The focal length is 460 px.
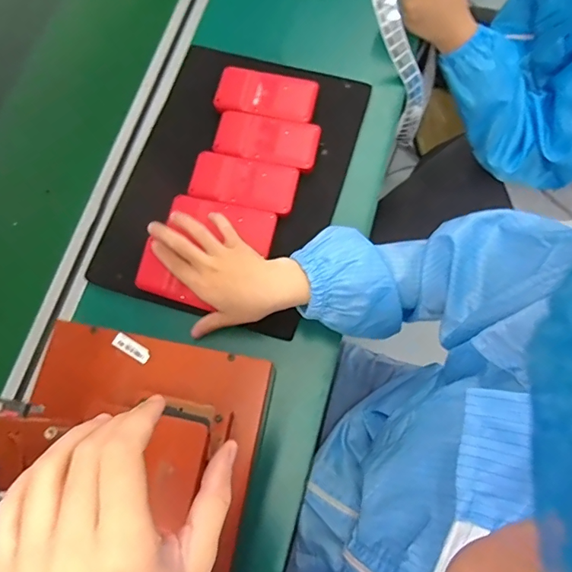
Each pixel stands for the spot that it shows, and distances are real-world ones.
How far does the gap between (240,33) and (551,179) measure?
1.614ft

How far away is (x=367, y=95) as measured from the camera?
59.2cm

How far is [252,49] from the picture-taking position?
0.62m

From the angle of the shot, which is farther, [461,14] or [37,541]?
[461,14]

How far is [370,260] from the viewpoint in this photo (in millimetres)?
430

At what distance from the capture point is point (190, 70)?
0.61 m

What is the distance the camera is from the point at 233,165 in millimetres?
542

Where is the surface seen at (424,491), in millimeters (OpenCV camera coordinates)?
(87, 129, 287)

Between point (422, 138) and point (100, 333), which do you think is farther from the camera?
point (422, 138)

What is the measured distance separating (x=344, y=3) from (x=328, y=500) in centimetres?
64.6

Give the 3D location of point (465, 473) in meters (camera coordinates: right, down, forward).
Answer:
(0.089, 0.093, 0.227)

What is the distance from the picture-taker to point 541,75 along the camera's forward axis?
68.0 centimetres

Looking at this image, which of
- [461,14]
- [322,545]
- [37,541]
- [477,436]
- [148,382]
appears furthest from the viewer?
[461,14]

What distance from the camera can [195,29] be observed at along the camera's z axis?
2.030ft

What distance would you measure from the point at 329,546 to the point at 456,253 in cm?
35.9

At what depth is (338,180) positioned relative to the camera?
56.4 centimetres

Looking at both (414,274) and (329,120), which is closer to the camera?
(414,274)

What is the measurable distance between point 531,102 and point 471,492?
60.0 cm

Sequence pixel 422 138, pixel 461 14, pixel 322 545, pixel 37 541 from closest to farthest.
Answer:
pixel 37 541, pixel 322 545, pixel 461 14, pixel 422 138

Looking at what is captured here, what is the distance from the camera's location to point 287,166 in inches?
21.43

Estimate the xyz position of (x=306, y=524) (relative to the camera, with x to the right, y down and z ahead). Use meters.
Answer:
(0.025, 0.286, 0.550)

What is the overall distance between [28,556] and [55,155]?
53.9cm

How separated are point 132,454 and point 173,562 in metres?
0.05
